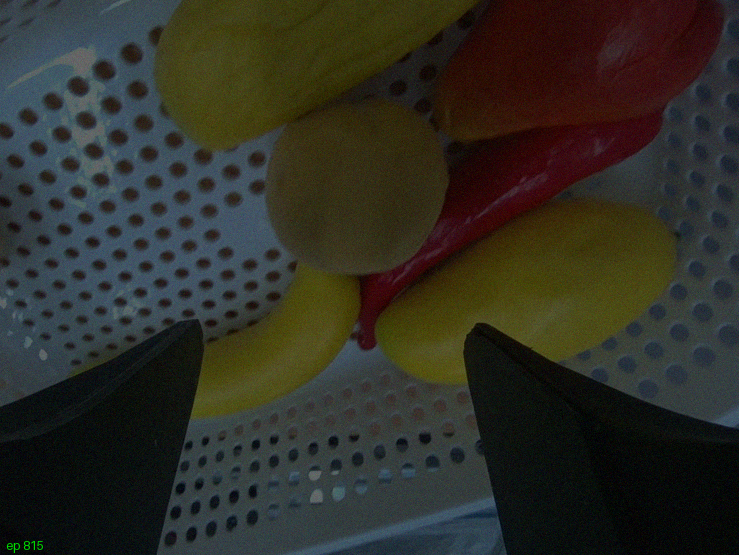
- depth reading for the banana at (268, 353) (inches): 8.4
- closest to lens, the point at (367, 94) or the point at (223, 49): point at (223, 49)
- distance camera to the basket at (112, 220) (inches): 8.0
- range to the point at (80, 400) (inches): 3.3
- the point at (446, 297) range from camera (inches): 7.7
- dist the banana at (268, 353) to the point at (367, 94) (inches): 4.5
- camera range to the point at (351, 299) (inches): 8.1
